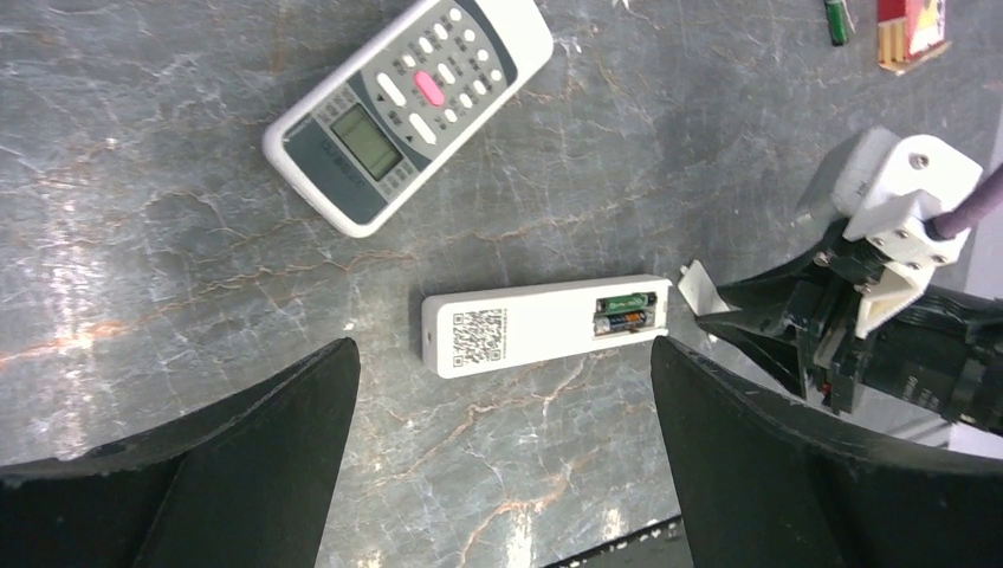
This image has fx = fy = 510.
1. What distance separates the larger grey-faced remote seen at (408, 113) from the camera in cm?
20.6 cm
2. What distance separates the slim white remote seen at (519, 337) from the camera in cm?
24.8 cm
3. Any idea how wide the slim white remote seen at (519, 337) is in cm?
3.8 cm
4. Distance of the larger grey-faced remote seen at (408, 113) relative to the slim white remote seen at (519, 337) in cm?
11.3 cm
